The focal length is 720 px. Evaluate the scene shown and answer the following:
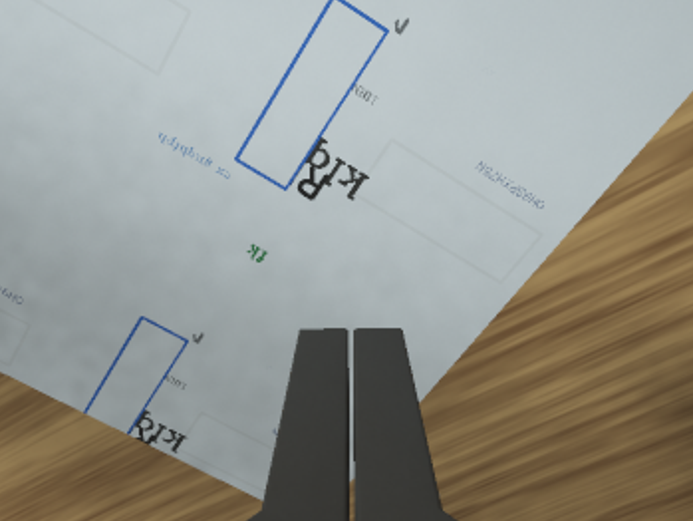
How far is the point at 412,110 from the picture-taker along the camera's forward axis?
182 mm

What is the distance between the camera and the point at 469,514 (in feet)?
0.805

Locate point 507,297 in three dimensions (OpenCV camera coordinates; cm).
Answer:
(4.6, 1.0, 20.6)

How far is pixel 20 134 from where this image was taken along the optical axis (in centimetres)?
18.9

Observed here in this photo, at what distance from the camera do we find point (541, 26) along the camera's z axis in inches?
6.74

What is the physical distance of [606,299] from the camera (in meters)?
0.205

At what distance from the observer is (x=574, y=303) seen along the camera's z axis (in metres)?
0.206

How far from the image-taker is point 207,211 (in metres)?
0.197

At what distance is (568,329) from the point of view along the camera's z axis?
0.689 ft

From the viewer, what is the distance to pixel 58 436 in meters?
0.238
